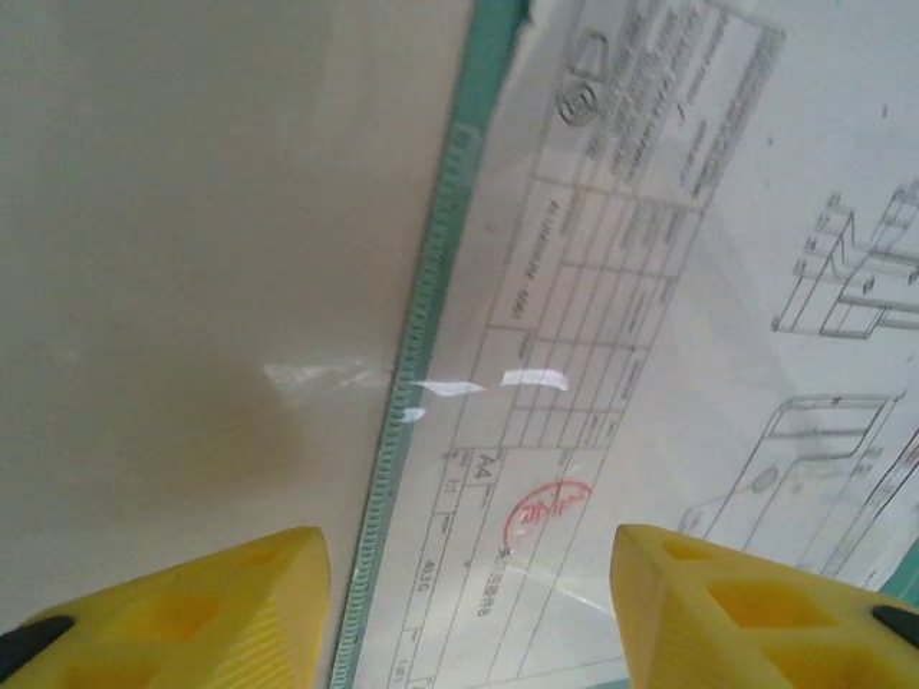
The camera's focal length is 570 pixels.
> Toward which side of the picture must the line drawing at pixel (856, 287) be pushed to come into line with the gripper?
left
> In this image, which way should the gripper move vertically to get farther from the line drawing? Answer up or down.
down
